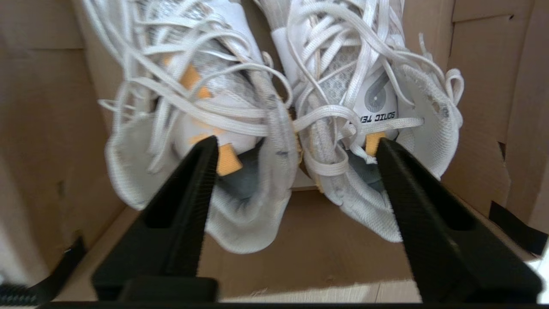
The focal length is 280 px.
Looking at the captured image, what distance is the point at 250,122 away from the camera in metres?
0.17

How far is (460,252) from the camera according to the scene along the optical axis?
0.07 meters

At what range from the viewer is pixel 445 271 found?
0.07 meters

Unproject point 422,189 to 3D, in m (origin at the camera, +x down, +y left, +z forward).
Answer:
(0.010, -0.048, 0.090)

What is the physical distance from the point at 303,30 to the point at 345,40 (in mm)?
27

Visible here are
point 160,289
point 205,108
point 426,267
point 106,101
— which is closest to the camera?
point 160,289

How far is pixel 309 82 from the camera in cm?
17.2

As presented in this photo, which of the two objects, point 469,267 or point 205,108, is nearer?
point 469,267

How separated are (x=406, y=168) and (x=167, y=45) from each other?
148 millimetres

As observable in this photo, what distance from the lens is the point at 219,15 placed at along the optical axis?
0.16 m

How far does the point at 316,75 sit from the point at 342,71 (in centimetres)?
1.8

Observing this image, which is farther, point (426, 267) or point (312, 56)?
point (312, 56)

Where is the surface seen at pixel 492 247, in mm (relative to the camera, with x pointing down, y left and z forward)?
(23, -55, 69)

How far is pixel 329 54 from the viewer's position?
0.17 meters

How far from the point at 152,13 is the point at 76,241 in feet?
0.58

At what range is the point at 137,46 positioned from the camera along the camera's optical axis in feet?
0.55

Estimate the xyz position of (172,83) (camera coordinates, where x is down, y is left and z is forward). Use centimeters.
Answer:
(-4.4, 6.1, 16.5)

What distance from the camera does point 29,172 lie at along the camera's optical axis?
7.19 inches

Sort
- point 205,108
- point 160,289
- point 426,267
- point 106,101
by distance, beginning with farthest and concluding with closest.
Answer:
point 106,101 → point 205,108 → point 426,267 → point 160,289

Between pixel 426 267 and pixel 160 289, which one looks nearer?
pixel 160 289

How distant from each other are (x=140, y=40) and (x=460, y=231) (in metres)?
0.18

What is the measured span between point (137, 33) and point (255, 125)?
90 mm

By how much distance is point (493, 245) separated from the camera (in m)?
0.07
